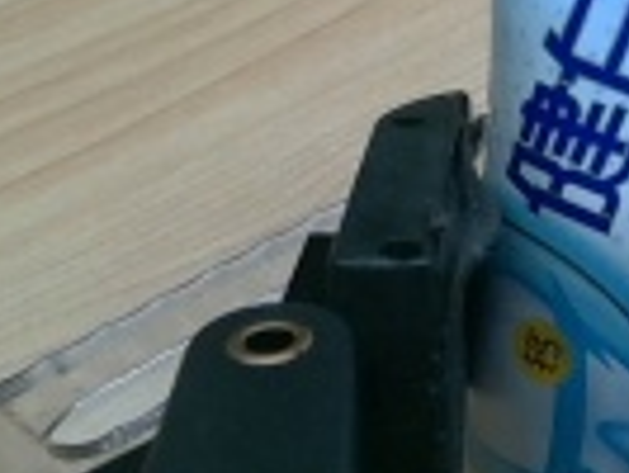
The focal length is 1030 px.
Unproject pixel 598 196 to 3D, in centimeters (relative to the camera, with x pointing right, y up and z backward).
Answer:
(2.2, 0.3, -7.8)

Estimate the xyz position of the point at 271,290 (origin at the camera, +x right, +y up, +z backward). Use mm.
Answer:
(-8, -12, -237)

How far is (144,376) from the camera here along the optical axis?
23.2 centimetres

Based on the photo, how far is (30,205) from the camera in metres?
0.25

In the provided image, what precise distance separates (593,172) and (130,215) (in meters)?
0.18

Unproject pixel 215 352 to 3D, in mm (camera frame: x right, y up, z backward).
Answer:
(-6, -8, -73)

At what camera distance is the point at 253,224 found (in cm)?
24.5

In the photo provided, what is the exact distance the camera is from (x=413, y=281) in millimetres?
75

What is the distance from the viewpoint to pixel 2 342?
9.42 inches

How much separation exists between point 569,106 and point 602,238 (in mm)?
11

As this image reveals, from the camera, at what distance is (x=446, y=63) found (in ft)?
0.85

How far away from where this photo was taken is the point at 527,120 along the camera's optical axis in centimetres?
7.9

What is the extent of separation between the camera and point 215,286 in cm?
23.9

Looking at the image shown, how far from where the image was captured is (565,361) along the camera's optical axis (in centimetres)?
8.3
